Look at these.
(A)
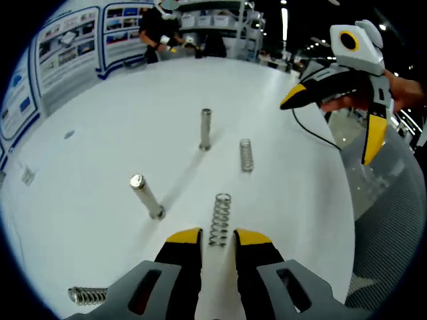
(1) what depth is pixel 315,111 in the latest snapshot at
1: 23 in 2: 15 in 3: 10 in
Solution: 2
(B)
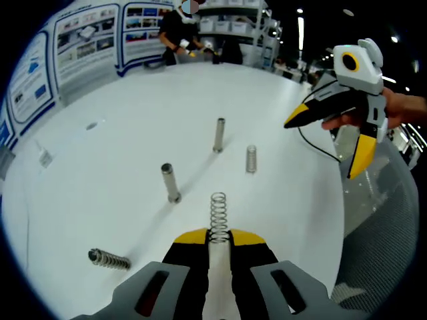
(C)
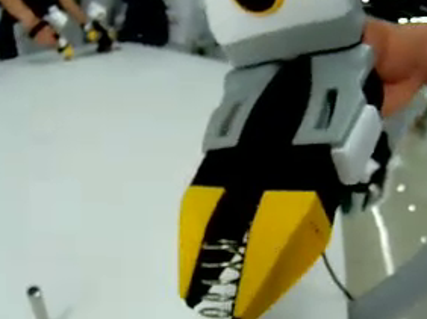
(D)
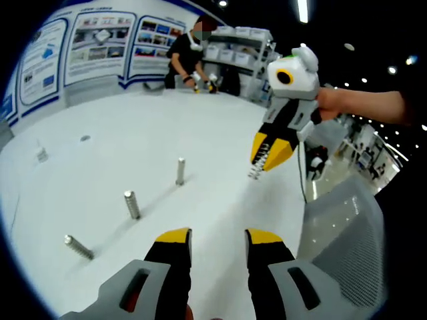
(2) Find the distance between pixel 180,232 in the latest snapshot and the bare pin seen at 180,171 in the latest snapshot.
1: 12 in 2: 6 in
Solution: 2
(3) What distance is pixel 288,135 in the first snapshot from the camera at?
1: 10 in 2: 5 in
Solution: 1
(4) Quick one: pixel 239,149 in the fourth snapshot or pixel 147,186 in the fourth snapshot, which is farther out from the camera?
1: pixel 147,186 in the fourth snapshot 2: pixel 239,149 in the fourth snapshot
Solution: 2
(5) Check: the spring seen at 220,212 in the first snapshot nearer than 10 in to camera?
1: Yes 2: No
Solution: 1
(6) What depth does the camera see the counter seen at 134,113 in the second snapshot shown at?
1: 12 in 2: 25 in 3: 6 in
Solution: 1
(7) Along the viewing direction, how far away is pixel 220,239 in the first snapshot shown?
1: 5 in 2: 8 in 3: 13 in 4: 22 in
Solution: 1
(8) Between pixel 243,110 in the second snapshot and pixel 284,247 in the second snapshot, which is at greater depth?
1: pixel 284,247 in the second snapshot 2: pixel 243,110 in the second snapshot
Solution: 2
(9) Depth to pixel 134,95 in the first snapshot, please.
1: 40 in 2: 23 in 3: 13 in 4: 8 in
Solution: 3
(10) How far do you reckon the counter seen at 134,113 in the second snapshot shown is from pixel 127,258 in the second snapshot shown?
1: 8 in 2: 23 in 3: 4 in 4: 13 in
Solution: 4
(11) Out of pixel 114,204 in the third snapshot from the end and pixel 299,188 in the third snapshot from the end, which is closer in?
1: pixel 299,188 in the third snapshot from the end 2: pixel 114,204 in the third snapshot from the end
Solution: 2
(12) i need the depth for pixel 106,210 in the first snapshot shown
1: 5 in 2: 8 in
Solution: 1
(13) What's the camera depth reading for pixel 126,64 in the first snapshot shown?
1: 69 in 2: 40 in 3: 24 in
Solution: 3
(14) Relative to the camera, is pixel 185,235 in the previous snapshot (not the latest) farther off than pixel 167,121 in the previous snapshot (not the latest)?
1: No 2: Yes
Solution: 1
